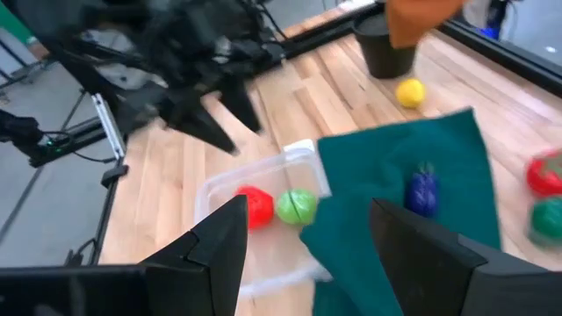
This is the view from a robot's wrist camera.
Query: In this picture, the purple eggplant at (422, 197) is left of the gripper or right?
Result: right
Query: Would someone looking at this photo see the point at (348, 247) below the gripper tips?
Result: Yes.
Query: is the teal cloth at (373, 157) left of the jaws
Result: No.
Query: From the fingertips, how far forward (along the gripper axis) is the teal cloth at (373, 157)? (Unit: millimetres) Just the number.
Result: 296
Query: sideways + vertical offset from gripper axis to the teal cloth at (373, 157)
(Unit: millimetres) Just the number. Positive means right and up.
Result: [+127, -86]
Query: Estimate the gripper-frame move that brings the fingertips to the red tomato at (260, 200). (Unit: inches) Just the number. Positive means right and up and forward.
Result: [-1.4, -4.9, +9.4]
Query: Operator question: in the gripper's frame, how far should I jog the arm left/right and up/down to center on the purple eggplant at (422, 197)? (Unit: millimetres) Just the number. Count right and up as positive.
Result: [+152, -95]
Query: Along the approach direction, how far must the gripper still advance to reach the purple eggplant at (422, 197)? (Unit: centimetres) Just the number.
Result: 19.2
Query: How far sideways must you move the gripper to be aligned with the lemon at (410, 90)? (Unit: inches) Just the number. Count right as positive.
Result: +7.6
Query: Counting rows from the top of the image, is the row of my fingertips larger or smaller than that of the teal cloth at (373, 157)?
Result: Larger.
